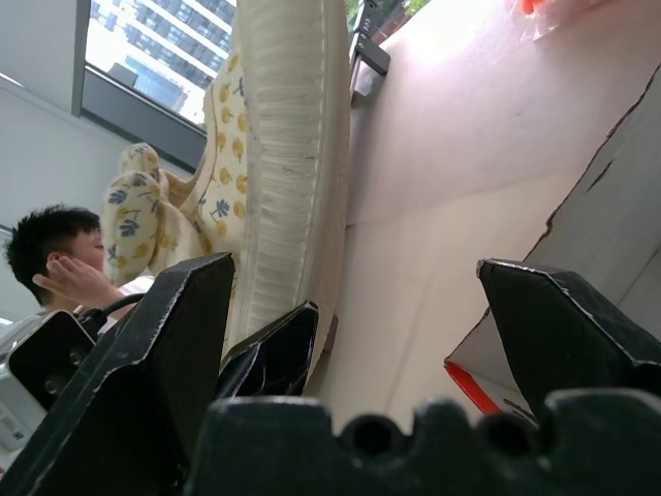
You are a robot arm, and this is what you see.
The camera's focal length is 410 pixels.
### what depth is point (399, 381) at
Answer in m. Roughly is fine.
Point (399, 381) sits about 0.31 m away.

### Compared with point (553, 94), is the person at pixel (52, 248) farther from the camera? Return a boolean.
true

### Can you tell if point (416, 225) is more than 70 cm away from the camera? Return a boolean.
false

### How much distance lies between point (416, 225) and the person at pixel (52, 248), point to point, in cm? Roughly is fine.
~82 cm

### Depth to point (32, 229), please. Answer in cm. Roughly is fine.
86 cm, roughly.

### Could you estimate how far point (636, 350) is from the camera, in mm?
60 mm.

